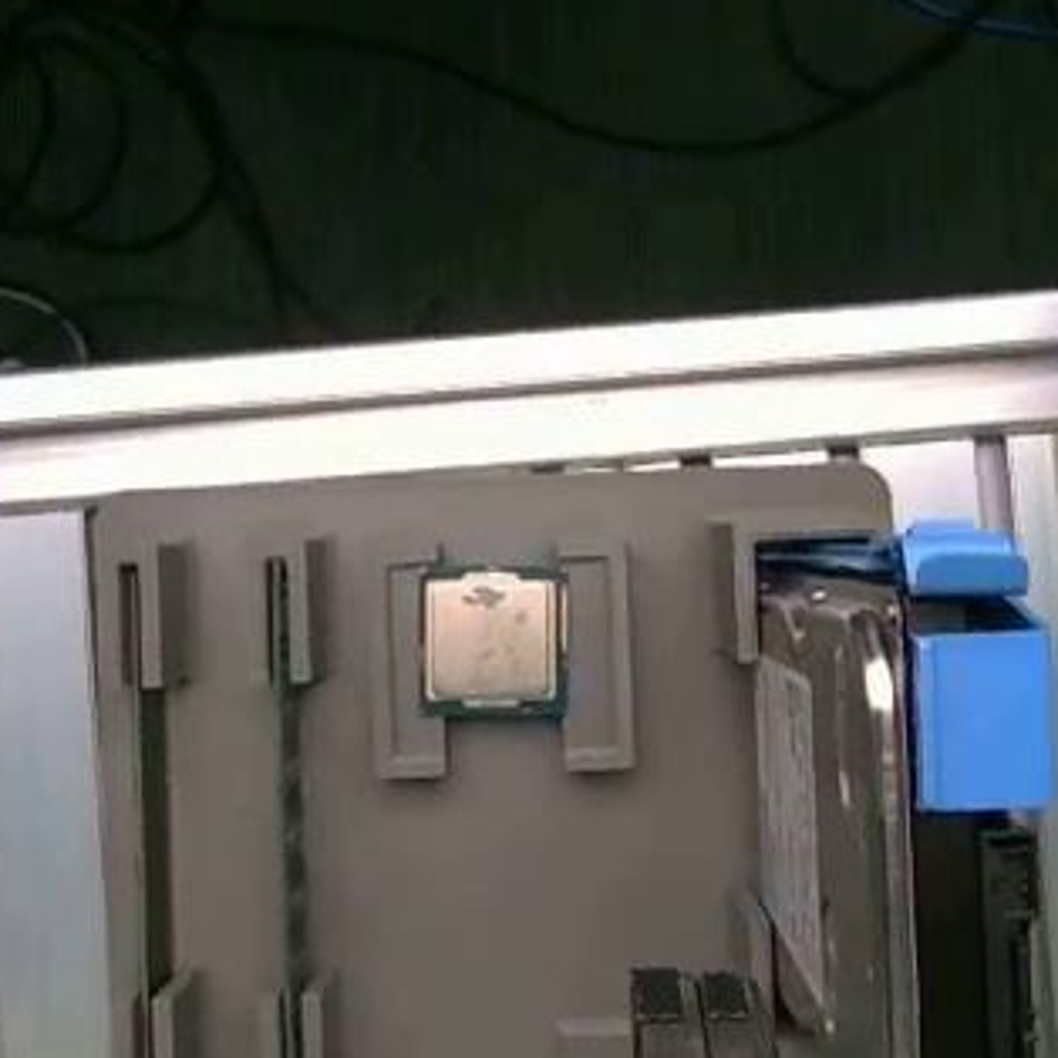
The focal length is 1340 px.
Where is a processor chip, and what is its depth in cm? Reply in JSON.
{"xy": [496, 625], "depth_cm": 33.3}
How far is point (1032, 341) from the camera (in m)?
0.36
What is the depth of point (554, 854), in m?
0.34
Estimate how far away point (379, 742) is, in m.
0.33
